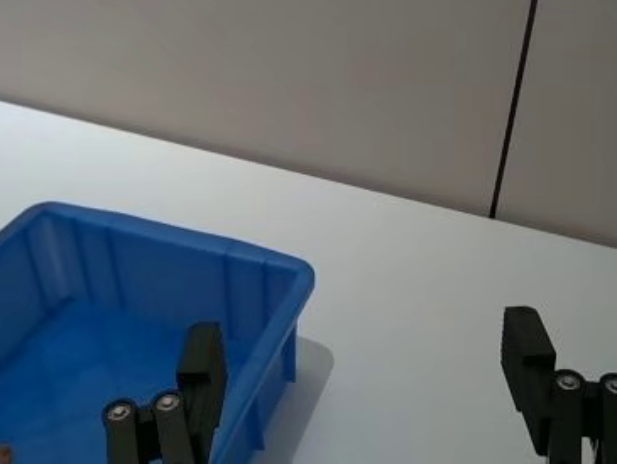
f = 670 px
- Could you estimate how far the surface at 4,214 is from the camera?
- 51.3 cm
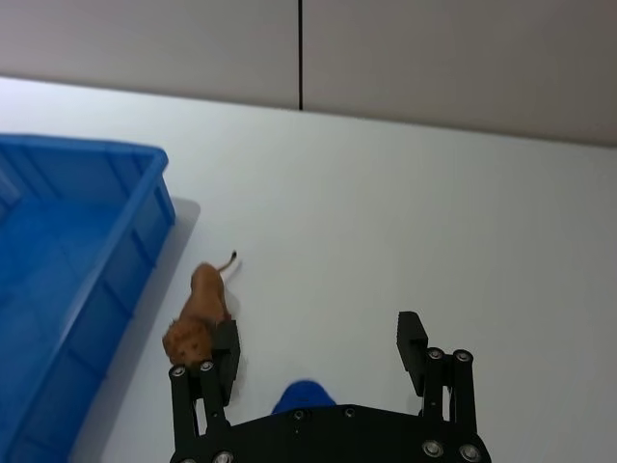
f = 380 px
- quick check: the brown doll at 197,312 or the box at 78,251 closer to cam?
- the brown doll
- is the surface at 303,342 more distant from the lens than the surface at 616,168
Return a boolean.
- false
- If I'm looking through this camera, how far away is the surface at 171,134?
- 43.8 cm
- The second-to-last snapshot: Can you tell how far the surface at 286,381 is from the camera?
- 38.6 cm
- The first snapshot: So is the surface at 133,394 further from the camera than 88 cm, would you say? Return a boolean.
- false
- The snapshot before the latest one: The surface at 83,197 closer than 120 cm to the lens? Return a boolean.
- true
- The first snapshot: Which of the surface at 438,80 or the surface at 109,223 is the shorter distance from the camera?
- the surface at 109,223
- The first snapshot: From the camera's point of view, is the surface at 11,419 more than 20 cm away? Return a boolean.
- true
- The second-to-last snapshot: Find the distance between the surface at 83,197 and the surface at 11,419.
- 20.9 cm
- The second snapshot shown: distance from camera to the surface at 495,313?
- 29.7 cm
